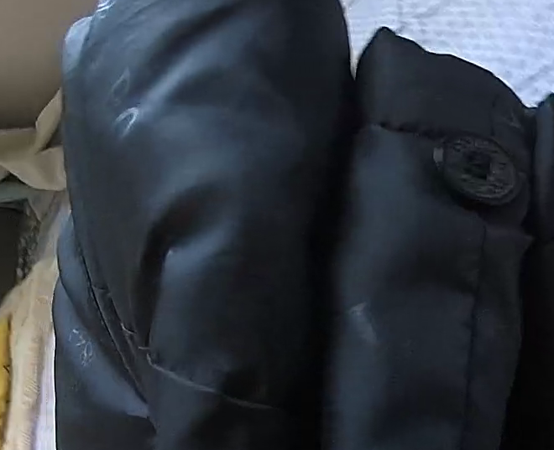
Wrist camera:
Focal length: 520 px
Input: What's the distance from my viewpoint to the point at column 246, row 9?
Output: 99 millimetres.
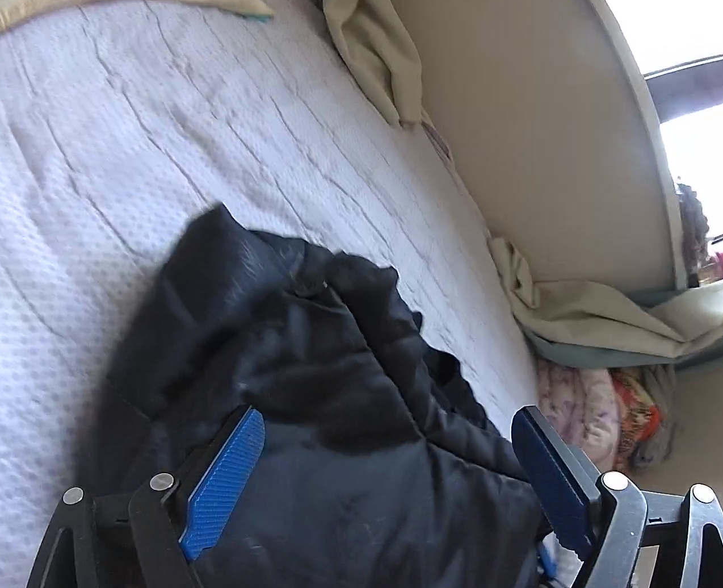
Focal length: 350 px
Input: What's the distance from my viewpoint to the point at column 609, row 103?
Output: 551 millimetres.
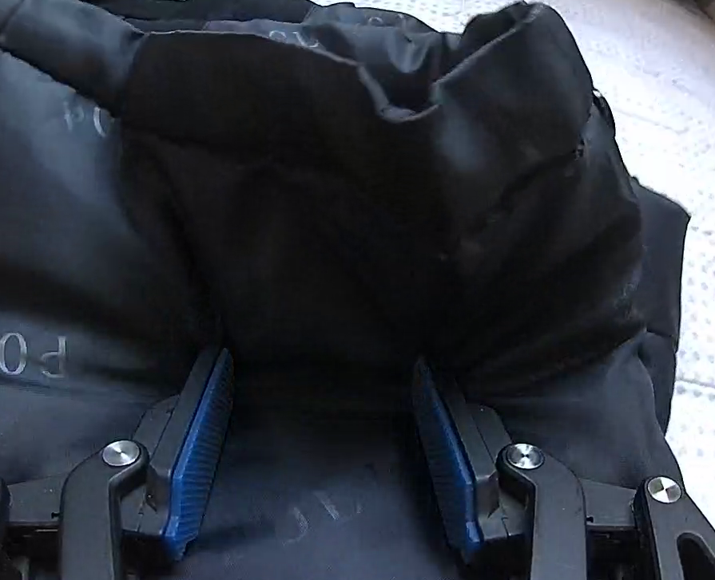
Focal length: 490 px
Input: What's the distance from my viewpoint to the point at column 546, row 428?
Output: 101 millimetres.
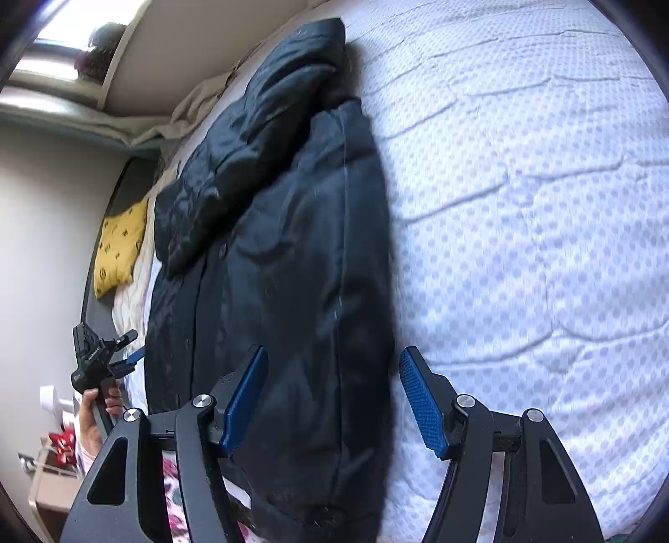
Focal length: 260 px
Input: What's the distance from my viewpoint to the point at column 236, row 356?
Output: 176 millimetres.
